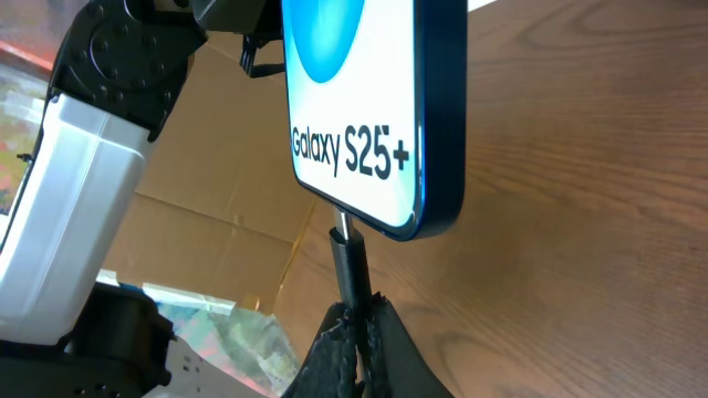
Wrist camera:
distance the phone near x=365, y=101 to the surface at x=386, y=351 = 4.7 centimetres
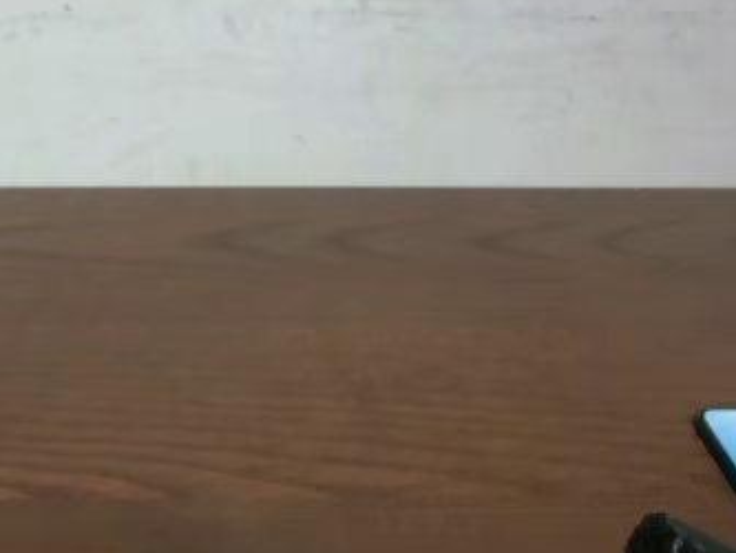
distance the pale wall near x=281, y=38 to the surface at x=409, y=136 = 13.1 centimetres
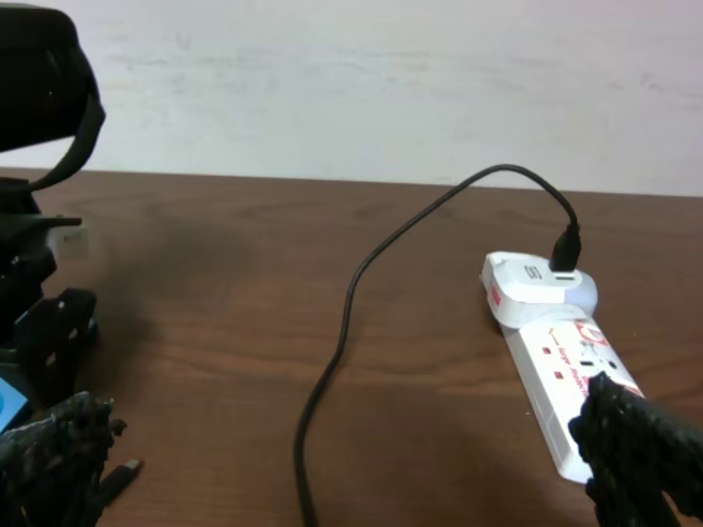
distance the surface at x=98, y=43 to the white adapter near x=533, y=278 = 52.9 centimetres
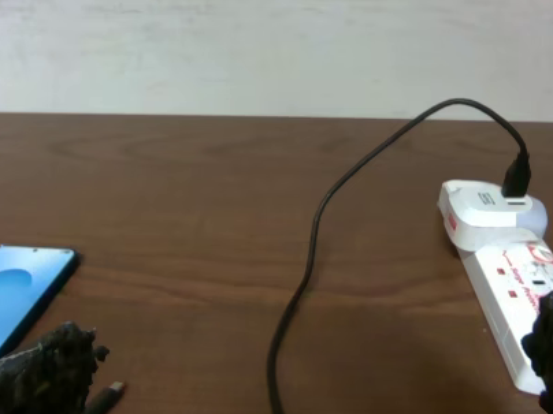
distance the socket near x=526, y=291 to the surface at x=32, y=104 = 65.2 centimetres
